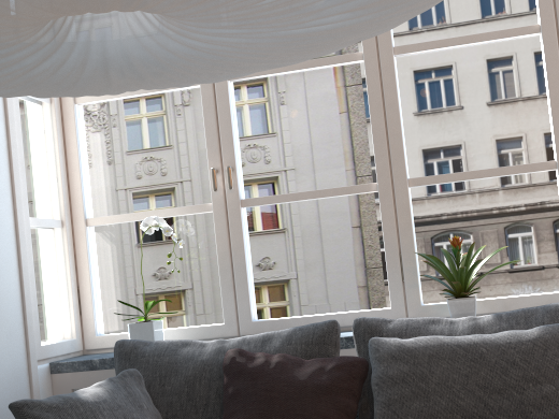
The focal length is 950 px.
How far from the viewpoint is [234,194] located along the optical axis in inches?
154

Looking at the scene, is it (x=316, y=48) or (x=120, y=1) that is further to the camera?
(x=316, y=48)

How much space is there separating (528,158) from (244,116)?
60.0 ft

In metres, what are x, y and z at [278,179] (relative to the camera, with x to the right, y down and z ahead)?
(-0.04, -1.91, 61.78)

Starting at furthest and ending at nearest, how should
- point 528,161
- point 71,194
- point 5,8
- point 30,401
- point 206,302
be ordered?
point 206,302
point 528,161
point 71,194
point 30,401
point 5,8

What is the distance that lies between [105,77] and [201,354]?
65.8 inches

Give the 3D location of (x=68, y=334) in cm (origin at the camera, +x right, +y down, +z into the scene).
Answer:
(-472, 280, 2111)

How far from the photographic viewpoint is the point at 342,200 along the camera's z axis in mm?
60366

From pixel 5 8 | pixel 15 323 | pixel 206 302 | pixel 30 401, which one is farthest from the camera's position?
pixel 206 302

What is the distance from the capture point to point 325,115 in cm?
6083

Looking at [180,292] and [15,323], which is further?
[180,292]

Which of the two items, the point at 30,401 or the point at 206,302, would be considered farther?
the point at 206,302

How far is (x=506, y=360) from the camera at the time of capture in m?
2.89

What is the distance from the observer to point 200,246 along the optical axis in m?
63.1

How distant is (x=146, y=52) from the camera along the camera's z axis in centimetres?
169

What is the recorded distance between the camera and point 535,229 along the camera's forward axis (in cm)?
5642

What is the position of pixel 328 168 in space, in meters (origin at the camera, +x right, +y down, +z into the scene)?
(3.11, -2.63, 60.74)

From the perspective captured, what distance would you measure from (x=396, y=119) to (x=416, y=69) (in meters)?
57.1

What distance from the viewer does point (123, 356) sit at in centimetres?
335

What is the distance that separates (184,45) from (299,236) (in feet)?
195

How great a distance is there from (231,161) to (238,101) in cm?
5920

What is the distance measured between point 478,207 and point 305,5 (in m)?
57.8

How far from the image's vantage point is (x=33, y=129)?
3700cm
